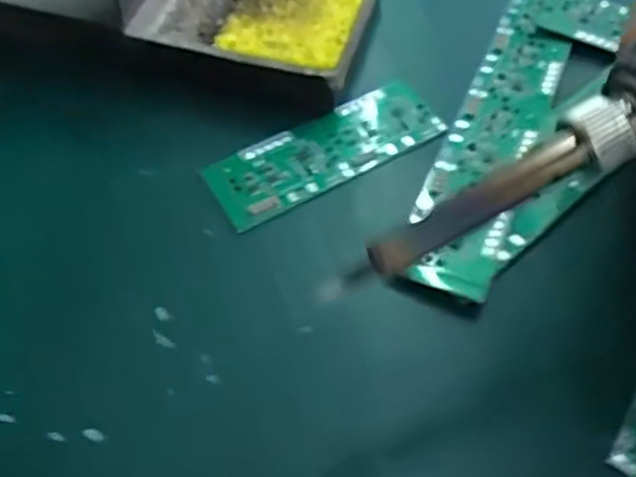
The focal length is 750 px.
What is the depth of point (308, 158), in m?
0.220
